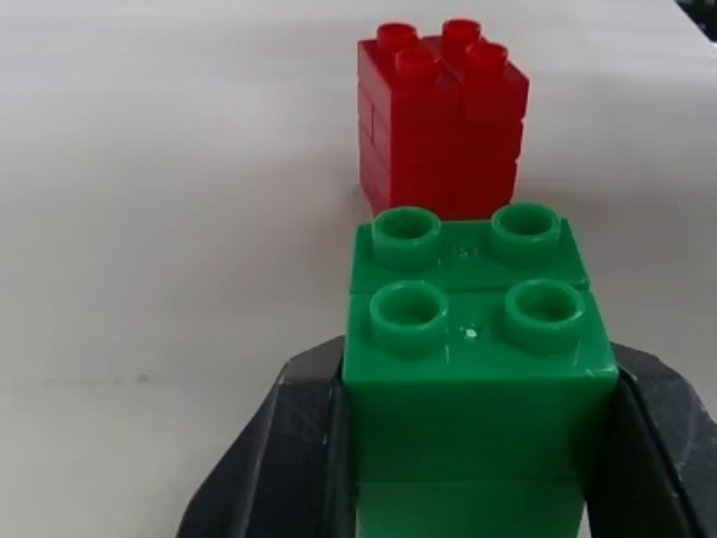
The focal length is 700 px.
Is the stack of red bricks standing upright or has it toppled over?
The red stack is standing upright.

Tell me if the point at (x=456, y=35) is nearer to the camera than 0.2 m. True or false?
true

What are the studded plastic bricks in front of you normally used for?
Building toy structures

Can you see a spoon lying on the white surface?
No, there isn't one

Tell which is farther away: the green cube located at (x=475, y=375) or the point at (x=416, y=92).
the point at (x=416, y=92)

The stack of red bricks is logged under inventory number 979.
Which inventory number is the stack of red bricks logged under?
979

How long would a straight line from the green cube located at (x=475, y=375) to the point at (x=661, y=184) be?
approximately 0.132 m

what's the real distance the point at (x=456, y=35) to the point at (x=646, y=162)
approximately 0.076 m

